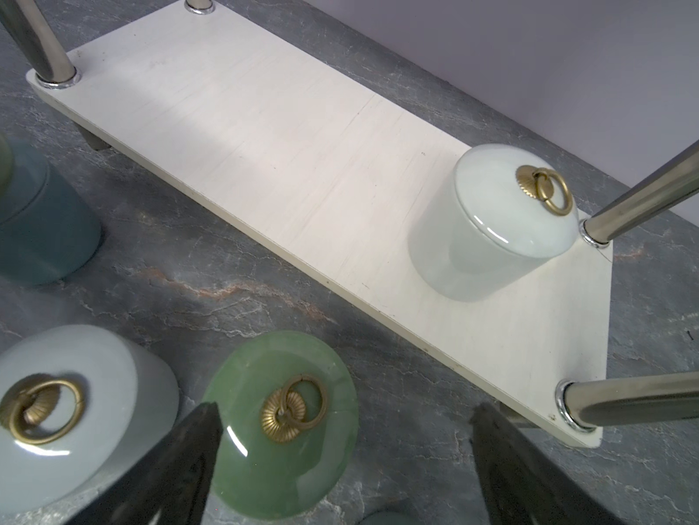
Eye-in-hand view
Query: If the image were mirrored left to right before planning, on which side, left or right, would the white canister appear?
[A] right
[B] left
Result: A
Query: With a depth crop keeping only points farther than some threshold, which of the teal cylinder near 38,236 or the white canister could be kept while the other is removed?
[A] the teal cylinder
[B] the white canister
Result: A
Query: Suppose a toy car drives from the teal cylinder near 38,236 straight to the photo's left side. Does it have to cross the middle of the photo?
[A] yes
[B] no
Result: B
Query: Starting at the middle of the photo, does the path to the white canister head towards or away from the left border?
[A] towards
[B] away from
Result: A
